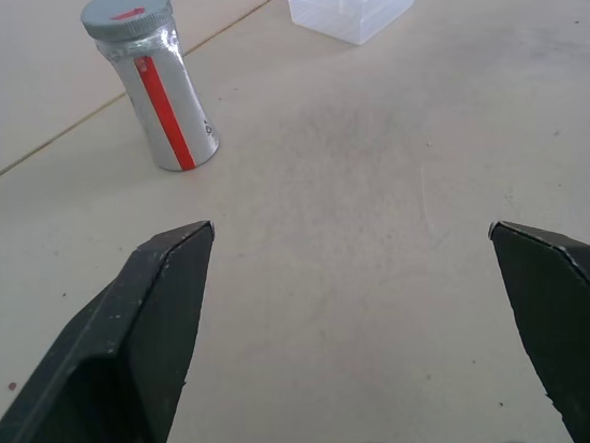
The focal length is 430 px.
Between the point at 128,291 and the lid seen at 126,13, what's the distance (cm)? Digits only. 20.9
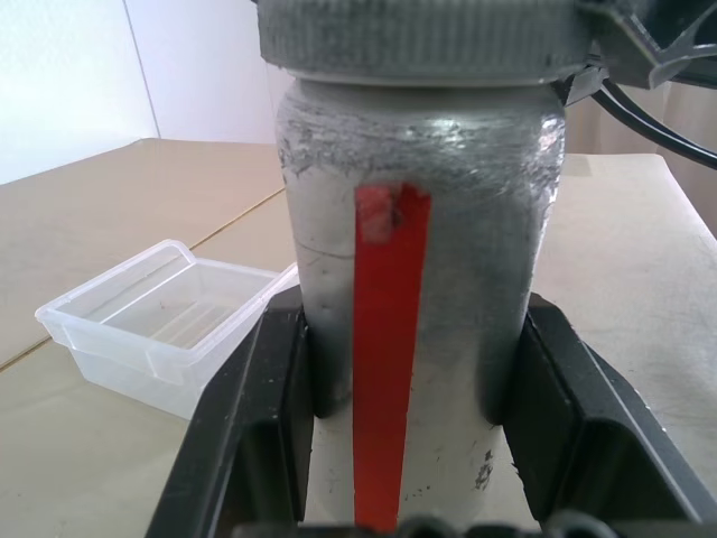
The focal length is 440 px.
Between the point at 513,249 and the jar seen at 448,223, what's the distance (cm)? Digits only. 1.1
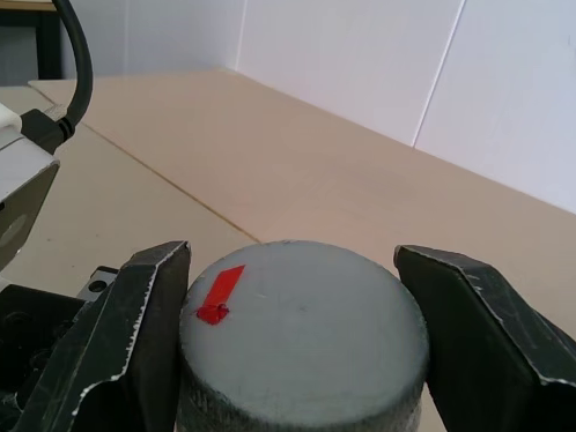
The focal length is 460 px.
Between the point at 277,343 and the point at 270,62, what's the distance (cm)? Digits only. 79.6
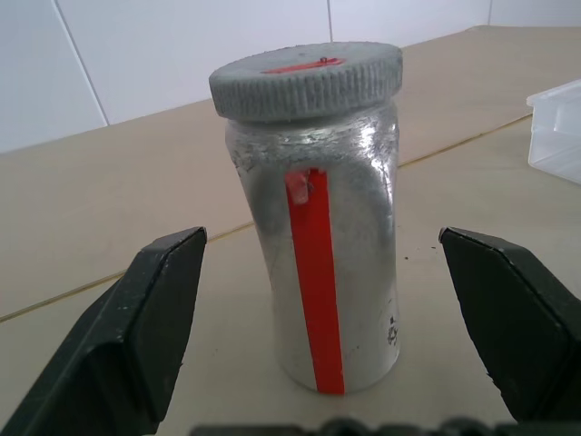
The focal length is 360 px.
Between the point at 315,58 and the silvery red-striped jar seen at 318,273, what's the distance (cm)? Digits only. 5.5
